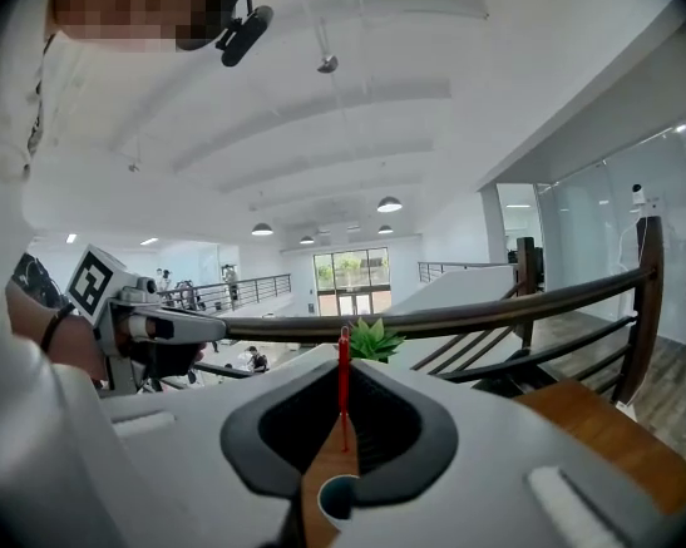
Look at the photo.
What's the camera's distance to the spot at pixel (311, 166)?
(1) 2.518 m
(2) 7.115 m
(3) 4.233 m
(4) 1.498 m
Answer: (3) 4.233 m
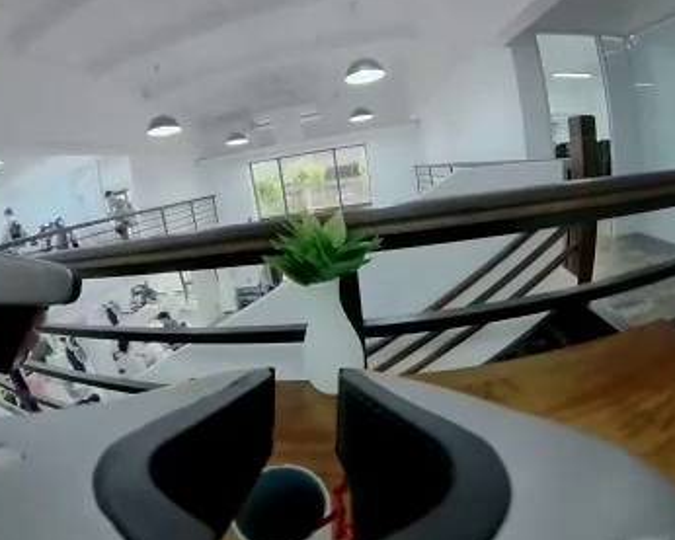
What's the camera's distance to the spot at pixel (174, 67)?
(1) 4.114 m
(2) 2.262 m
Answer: (1) 4.114 m
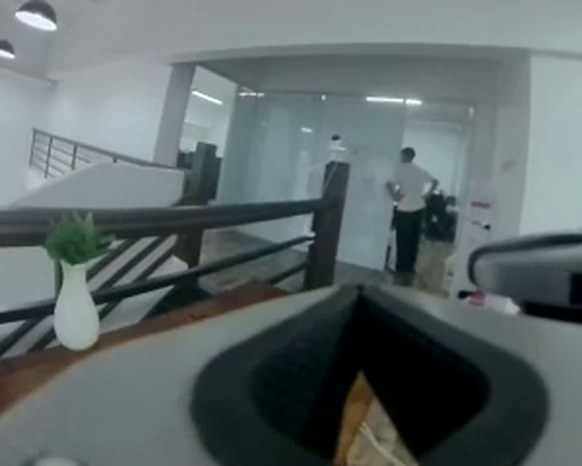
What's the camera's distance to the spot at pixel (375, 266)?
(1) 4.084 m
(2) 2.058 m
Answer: (1) 4.084 m
